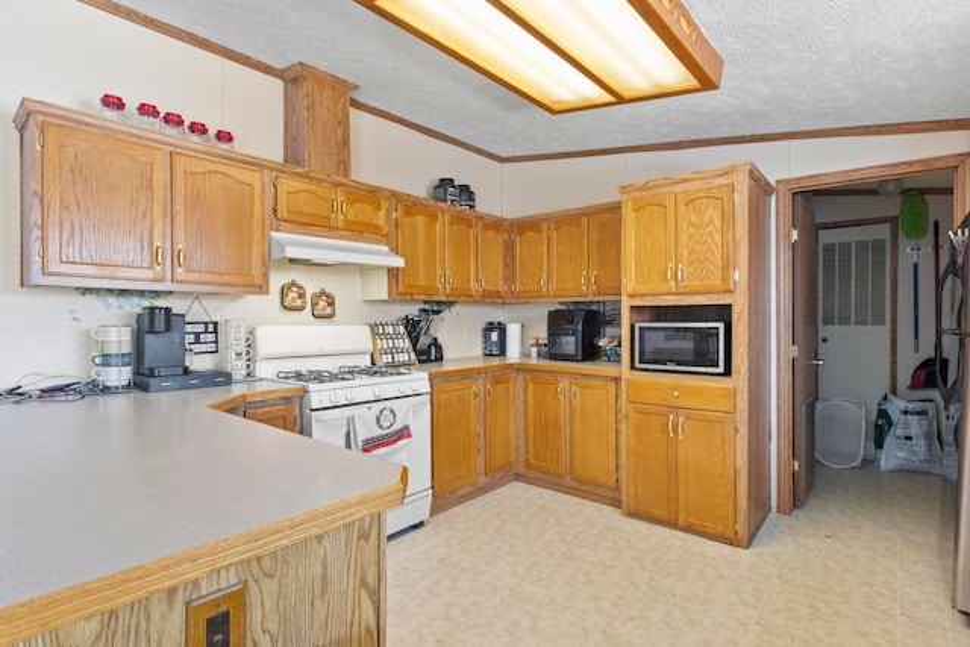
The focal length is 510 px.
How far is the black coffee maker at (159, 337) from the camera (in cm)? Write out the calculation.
Opposite edges: (159, 305), (159, 377)
Actual size ~ 33.3 cm
Size in pixels = 377 - 305 = 72 px
Distance from the camera = focal length * actual size / size in pixels = 510 * 33.3 / 72 = 235.9 cm
